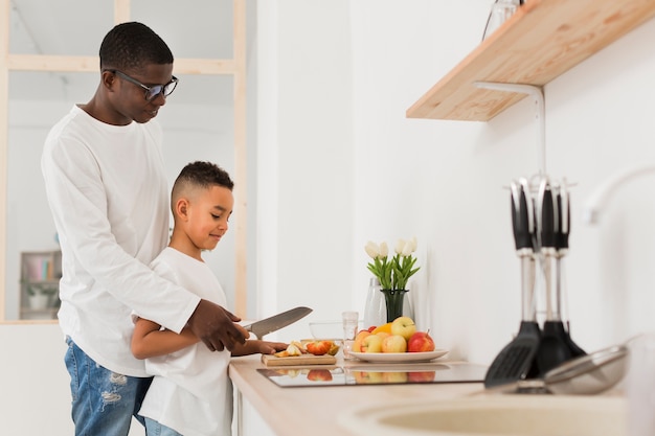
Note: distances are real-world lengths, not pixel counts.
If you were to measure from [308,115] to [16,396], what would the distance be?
1951 mm

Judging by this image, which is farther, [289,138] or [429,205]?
[289,138]

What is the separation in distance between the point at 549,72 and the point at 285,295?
1786 mm

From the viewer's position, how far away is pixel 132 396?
195 cm

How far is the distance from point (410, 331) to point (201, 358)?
502mm

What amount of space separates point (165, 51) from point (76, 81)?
2.11m

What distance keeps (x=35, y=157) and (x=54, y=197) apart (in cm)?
218

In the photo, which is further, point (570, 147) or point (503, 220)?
point (503, 220)

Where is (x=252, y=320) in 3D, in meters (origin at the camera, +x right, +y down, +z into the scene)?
(-0.37, 0.50, 3.79)

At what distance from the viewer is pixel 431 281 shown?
6.90 ft

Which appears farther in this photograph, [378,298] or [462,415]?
[378,298]

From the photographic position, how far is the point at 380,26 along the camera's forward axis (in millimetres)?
2688

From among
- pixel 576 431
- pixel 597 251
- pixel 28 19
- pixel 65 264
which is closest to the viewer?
pixel 576 431

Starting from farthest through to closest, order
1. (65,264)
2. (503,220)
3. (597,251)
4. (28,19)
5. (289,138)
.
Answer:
(28,19)
(289,138)
(65,264)
(503,220)
(597,251)

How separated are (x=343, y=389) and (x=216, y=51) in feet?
10.0

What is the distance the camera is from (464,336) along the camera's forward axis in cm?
186

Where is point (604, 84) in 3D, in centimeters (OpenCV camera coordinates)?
(44, -21, 124)

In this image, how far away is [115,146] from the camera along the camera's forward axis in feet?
6.56

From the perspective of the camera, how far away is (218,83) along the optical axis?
13.2 ft

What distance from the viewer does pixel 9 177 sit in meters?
3.87

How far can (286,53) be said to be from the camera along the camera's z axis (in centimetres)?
308

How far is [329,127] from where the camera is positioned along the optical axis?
10.1 ft

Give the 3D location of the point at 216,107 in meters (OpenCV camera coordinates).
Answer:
(-0.58, -0.57, 4.02)
